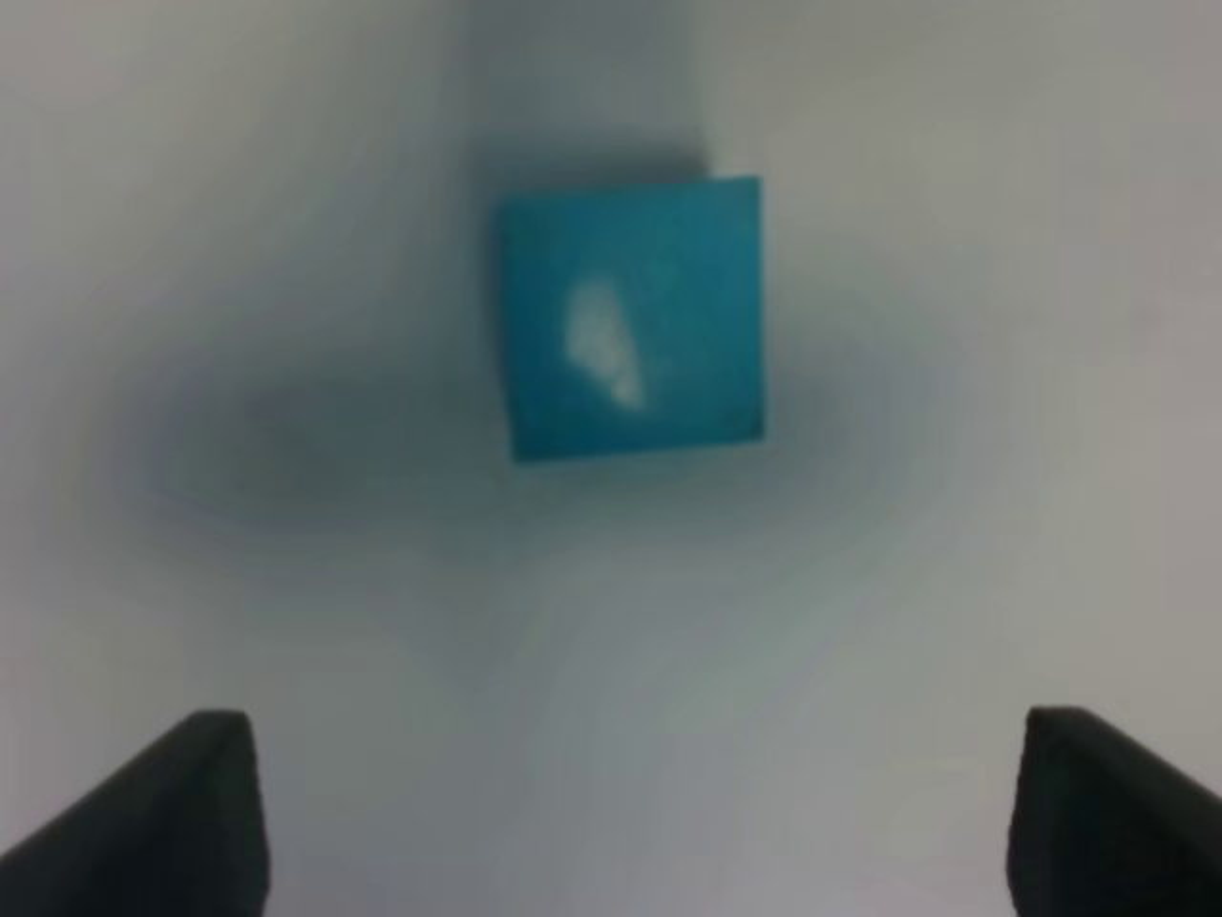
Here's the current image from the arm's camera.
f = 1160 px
**Question:** How far away does the blue block sit from the point where this was shot (centimetres)?
**Answer:** 19.0 cm

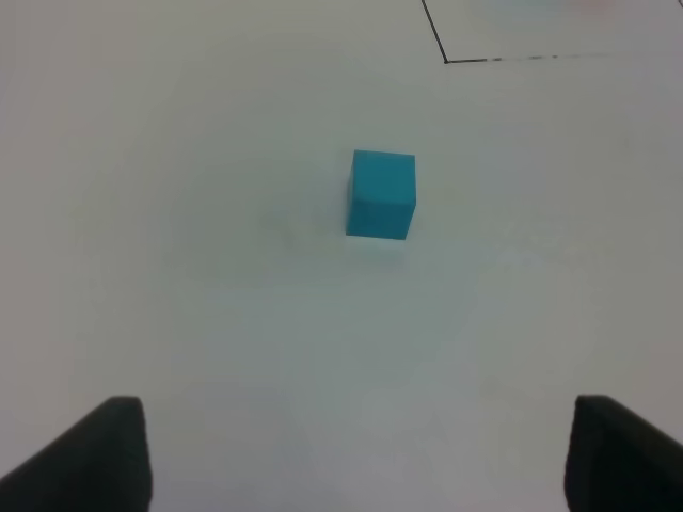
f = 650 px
**Question:** How far away does the blue block sit from the point where this was shot (centimetres)?
**Answer:** 39.4 cm

